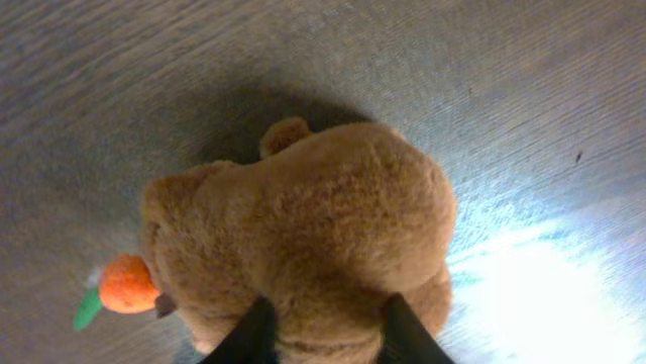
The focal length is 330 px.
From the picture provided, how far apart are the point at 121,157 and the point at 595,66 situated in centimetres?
23.0

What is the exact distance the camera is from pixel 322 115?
152 mm

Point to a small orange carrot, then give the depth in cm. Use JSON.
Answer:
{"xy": [126, 283], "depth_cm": 11.3}

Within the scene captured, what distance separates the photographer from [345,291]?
80mm

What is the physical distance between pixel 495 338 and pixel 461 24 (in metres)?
0.170

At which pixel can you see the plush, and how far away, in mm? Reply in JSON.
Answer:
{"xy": [303, 233], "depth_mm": 83}

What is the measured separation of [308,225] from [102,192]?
11.8 cm

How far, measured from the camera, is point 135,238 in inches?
6.13

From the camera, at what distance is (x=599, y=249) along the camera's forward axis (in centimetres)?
18.0

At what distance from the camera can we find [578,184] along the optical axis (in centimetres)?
17.1

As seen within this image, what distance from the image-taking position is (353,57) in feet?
0.487

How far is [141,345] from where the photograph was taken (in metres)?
0.167

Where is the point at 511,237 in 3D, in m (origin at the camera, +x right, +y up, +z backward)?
(0.102, -0.030, -0.174)

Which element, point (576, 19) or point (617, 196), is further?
point (617, 196)

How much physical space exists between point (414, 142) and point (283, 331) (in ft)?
0.365

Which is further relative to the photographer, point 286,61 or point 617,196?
point 617,196

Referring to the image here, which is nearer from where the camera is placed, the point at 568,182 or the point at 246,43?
the point at 246,43

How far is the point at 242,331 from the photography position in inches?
2.60

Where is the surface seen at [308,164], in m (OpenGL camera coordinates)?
(-0.003, 0.004, -0.090)
